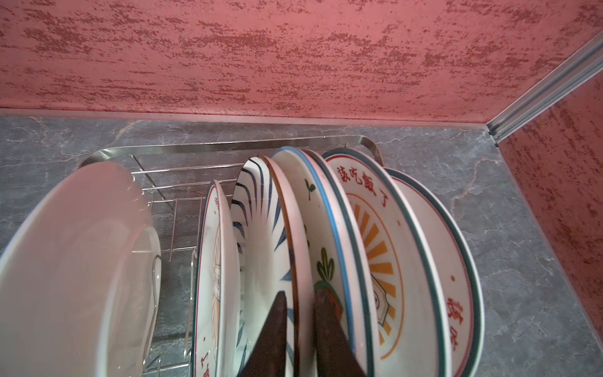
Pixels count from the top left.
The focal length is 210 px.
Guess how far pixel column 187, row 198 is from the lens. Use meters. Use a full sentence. The estimated depth of pixel column 187, row 198 from the camera is 0.310 m.
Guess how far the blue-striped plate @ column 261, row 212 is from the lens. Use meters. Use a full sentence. The estimated depth of the blue-striped plate @ column 261, row 212 from the camera is 0.150 m.
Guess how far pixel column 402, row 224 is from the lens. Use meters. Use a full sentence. The estimated depth of pixel column 402, row 224 from the camera is 0.117 m.
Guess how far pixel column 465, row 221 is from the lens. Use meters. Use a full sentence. The estimated depth of pixel column 465, row 221 from the camera is 0.343 m.
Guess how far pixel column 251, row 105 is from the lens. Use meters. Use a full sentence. The estimated depth of pixel column 251, row 105 from the camera is 0.390 m.
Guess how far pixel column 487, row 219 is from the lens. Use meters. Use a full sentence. The estimated depth of pixel column 487, row 219 from the camera is 0.348 m.
